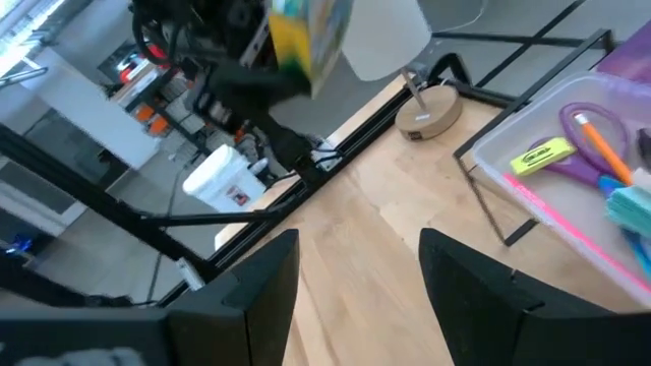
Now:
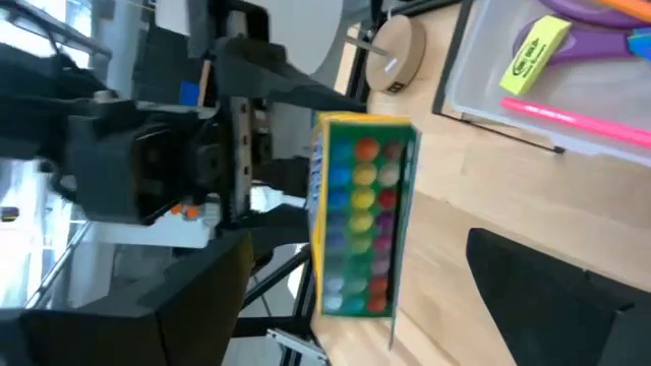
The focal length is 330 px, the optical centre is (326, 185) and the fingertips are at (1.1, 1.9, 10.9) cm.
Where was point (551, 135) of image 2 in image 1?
[529, 207]
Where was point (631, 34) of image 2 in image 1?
[603, 175]
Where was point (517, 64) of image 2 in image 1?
[528, 156]
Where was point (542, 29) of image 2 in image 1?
[556, 144]
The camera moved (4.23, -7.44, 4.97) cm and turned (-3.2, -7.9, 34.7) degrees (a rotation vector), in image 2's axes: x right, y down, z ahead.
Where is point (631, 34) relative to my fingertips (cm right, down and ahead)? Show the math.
Same point in image 1: (603, 175)
Lens distortion: small
Corrected for the turn = (603, 175) rotated by (3.2, 7.9, -34.7) degrees = (622, -40)
Disparity in y = -40 - 34 = -74 px
Pixels from centre = -40 - 185 = -225 px
Depth = (focal length * move down - pixels from centre * move ahead) / disparity = (330 * (-7.44) - (-225) * 4.97) / (-74) = (-2455.2 - (-1118.25)) / (-74) = -1336.95 / (-74) = 18.1 cm
Right of the camera: about 16.9 cm
Down from the camera: about -8.4 cm
From the fingertips = (right, down, depth) - fingertips = (16.9, -8.4, 18.1) - (1.1, 1.9, 10.9) = (15.8, -10.3, 7.2) cm
Between the fingers? no
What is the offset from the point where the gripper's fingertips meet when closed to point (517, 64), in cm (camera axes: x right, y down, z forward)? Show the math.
Same point in image 1: (528, 156)
Lens distortion: small
Corrected for the turn = (528, 156) rotated by (3.2, 7.9, -34.7) degrees = (532, -2)
Disparity in y = -2 - 64 = -66 px
Pixels from centre = -2 - 185 = -187 px
Depth = (focal length * move down - pixels from centre * move ahead) / disparity = (330 * (-7.44) - (-187) * 4.97) / (-66) = (-2455.2 - (-929.39)) / (-66) = -1525.81 / (-66) = 23.1 cm
Right of the camera: about 13.5 cm
Down from the camera: about -8.6 cm
From the fingertips = (right, down, depth) - fingertips = (13.5, -8.6, 23.1) - (1.1, 1.9, 10.9) = (12.4, -10.5, 12.2) cm
Between the fingers? no
